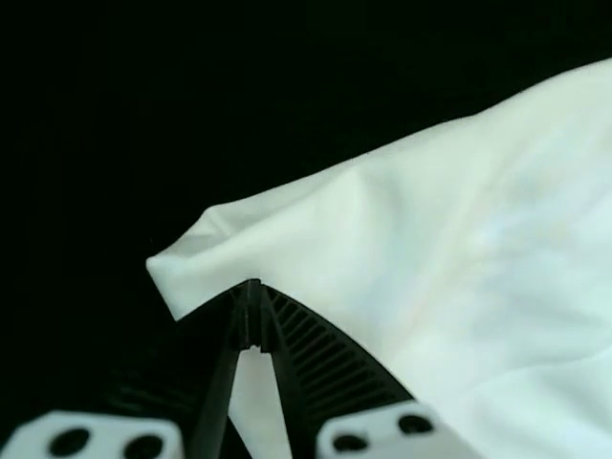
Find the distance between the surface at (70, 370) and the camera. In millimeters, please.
172 mm
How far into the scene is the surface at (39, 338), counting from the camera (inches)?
6.7 in
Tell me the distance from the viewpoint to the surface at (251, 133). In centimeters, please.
16.2 cm
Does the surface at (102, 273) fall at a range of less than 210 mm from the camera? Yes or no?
yes
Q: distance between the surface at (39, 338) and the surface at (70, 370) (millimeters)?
17 mm
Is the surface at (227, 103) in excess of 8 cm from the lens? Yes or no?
yes
